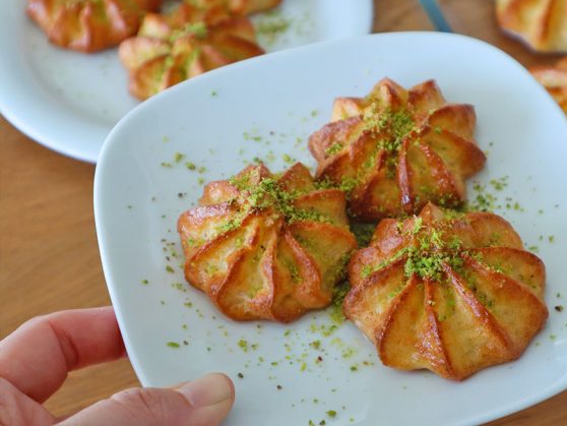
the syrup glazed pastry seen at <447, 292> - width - 0.07 meters
